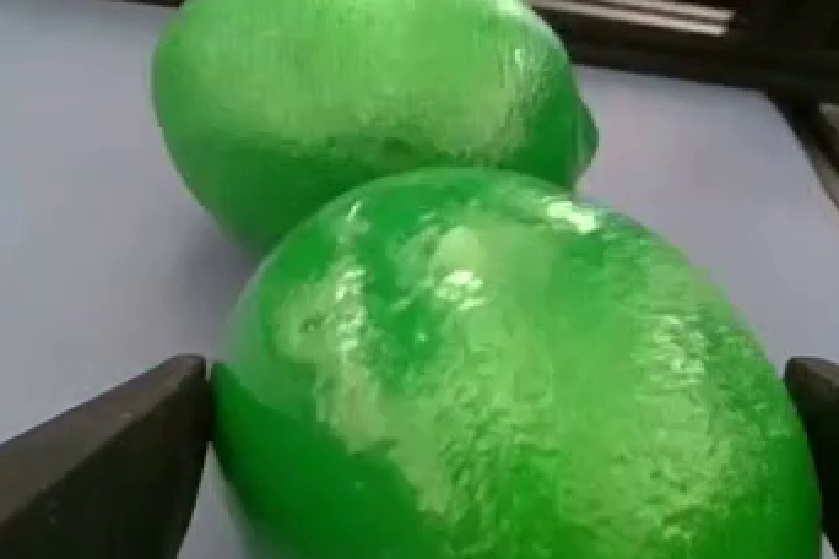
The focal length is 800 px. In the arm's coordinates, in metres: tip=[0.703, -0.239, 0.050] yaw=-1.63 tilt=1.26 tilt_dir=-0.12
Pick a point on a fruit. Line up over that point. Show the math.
Fruit: at (509, 440)
Going straight down, the gripper lands at: (494, 400)
Error right in the image ≈ -0.005 m
Error up in the image ≈ -0.024 m
Image right, in the arm's axes = (cos(yaw), sin(yaw)) = (cos(-1.63), sin(-1.63)) = (-0.059, -0.998)
Image up, in the arm's axes = (-sin(yaw), cos(yaw)) = (0.998, -0.059)
Move = error right × image right + error up × image up = -0.005 × (-0.059, -0.998) + (-0.024) × (0.998, -0.059) = (-0.024, 0.006) m
New position = tip + move = (0.703, -0.239) + (-0.024, 0.006) = (0.679, -0.233) m
Distance to move = √((-0.024)² + 0.006²) = 0.025 m
Already lined up (within 0.02 m)? 0.025 ≥ 0.02, so no
